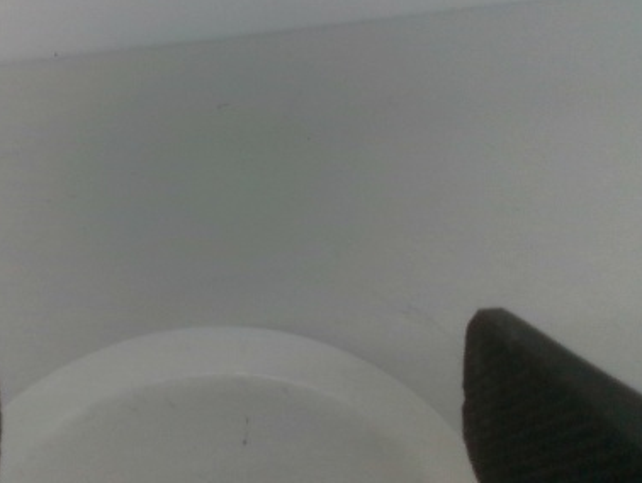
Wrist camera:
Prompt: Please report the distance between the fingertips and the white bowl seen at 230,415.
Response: It measures 0.197 m.

